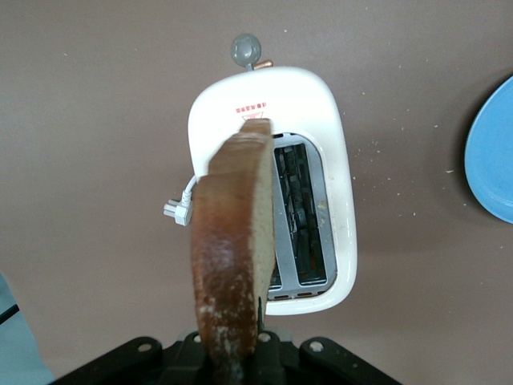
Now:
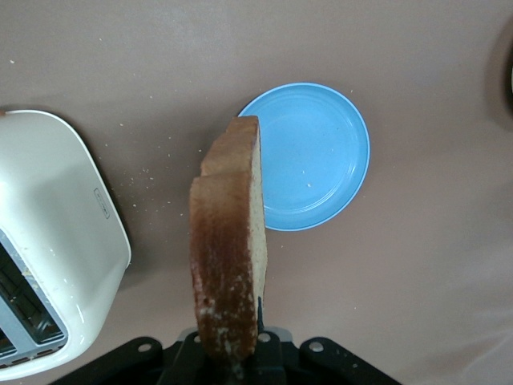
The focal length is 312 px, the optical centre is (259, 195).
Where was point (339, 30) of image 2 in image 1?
out of view
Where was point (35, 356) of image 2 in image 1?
[296, 296]
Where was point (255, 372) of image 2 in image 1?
on the gripper
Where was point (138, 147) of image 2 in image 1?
[374, 118]
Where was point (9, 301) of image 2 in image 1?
[291, 233]
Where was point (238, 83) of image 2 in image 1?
[499, 53]
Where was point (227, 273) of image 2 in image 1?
moved
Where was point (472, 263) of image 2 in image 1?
out of view
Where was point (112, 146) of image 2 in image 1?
[350, 114]
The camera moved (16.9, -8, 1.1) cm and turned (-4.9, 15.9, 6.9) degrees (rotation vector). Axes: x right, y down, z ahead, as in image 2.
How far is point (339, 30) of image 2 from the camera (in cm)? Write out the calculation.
In image 1: out of view, so can't triangulate
Depth by eye ~ 37.3 cm
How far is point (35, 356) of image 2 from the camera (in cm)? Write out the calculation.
In image 1: (296, 296)
Lens distortion: small
Corrected for the turn = (296, 296) rotated by (4.9, -15.9, -6.9) degrees = (219, 267)
Parallax in x = 219 - 35 = 184 px
Pixels from centre = 219 - 259 = -40 px
Depth = (focal length * move right - pixels from centre * move ahead) / parallax = (312 * 16.9 - (-40) * 1.1) / 184 = (5272.8 - (-44)) / 184 = 5316.8 / 184 = 28.9 cm
